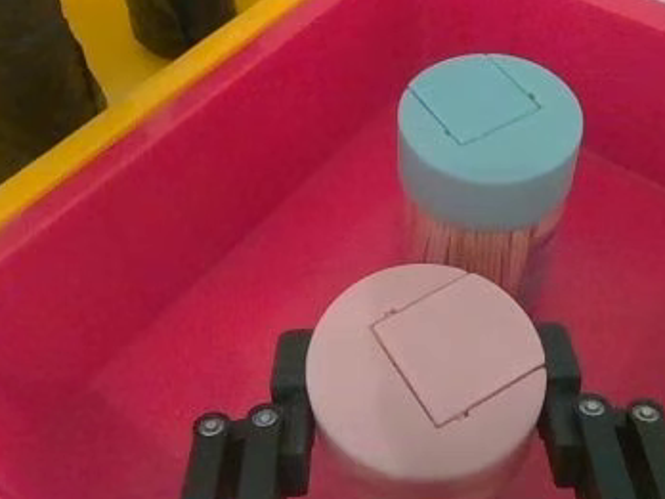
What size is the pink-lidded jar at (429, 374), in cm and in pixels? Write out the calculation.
True span ≈ 4.7 cm
Endpoints: (306, 374), (545, 374)
Apparent span = 545 - 306 = 239 px
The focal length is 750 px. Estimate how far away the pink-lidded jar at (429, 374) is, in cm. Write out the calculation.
Distance from the camera = focal length × true span / apparent span = 750 × 4.7 / 239 = 14.7 cm
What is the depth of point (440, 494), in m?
0.14
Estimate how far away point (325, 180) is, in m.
0.29
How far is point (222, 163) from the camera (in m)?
0.25
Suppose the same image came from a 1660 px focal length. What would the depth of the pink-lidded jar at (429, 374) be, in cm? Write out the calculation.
Distance from the camera = focal length × true span / apparent span = 1660 × 4.7 / 239 = 32.6 cm
